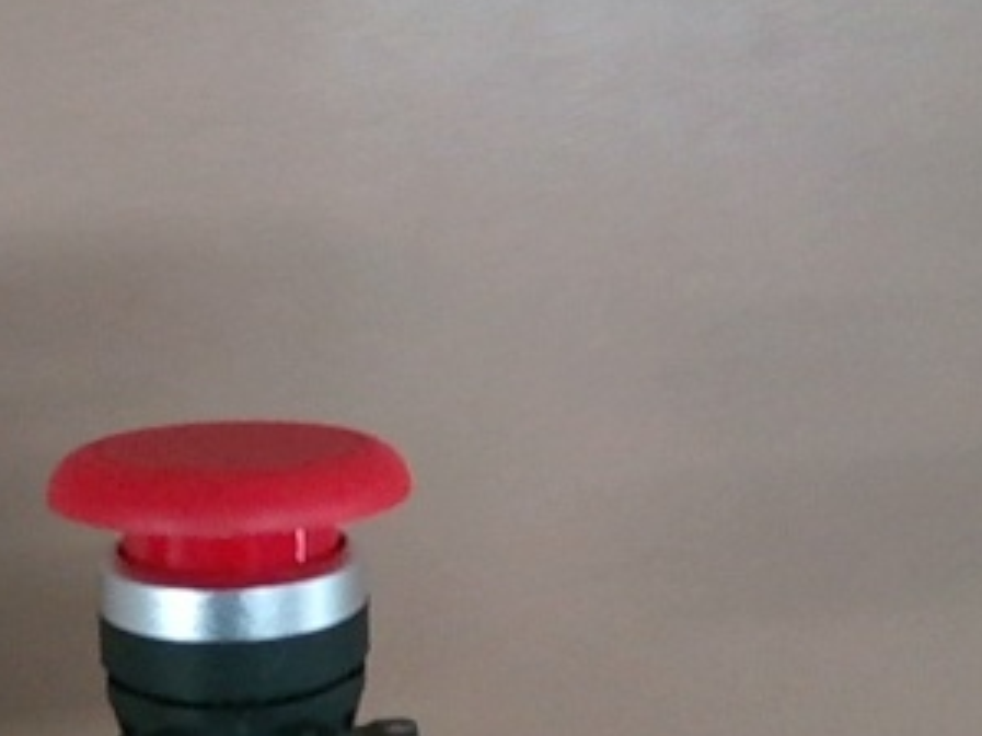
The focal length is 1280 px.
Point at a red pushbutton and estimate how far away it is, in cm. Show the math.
Pixel: (211, 501)
Endpoints: (50, 502), (395, 502)
Size in the image = 395 - 50 = 345 px
Real size: about 3.5 cm
Distance from the camera = focal length * real size / size in the image = 1280 * 3.5 / 345 = 13.0 cm
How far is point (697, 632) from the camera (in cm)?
32.7
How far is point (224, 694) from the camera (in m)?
0.13
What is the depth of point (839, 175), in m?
0.31
